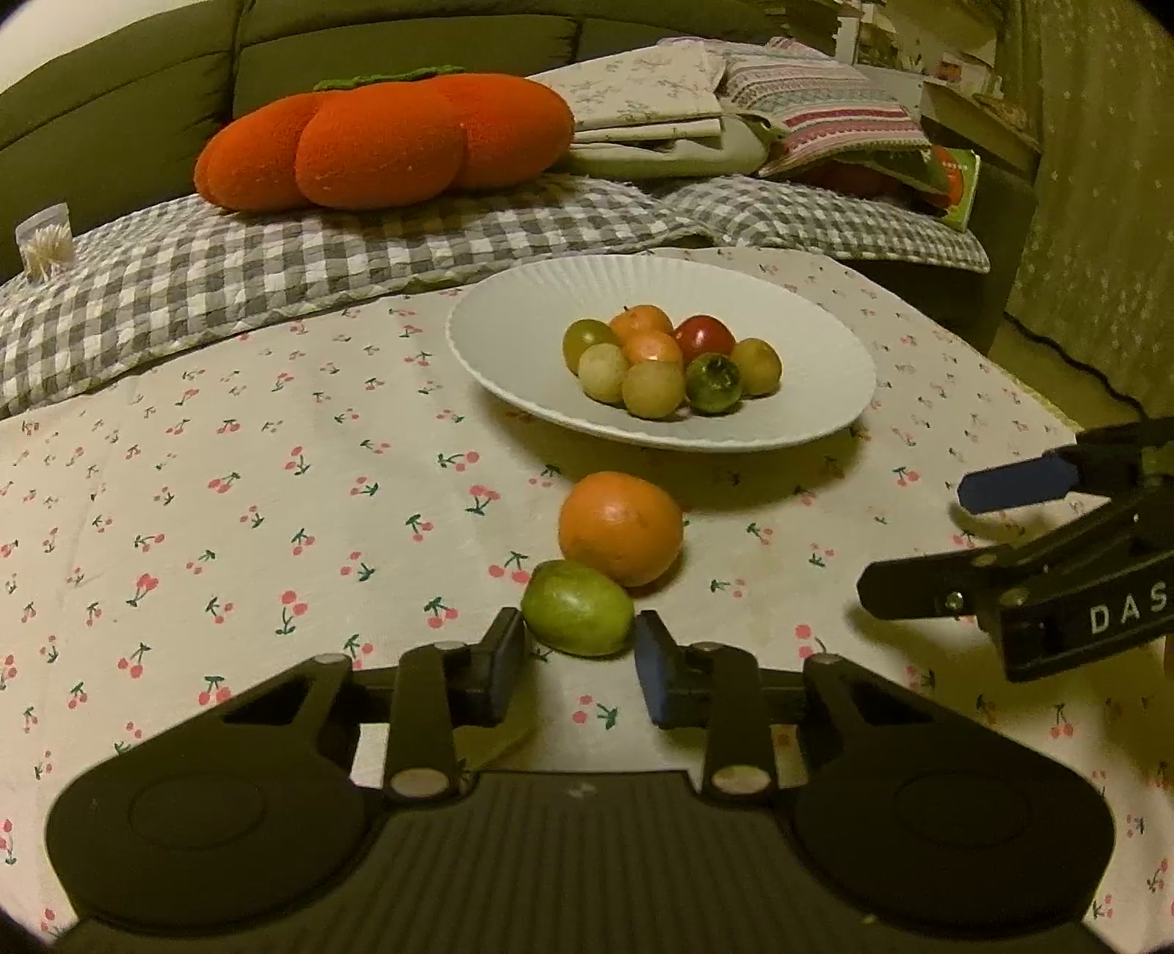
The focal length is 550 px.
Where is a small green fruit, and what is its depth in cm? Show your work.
Location: (578, 607)
Opposite edges: (563, 653), (597, 571)
Size in pixels = sqrt((597 - 563)**2 + (653 - 571)**2) = 89 px
Physical size ~ 2.6 cm
Distance = focal length * physical size / size in pixels = 550 * 2.6 / 89 = 16.1 cm
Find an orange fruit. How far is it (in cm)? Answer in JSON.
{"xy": [621, 527], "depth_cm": 16.8}
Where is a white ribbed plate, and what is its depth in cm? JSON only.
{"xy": [822, 353], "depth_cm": 26.4}
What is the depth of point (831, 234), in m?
0.51
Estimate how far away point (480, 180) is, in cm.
38.1
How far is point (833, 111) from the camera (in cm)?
53.2
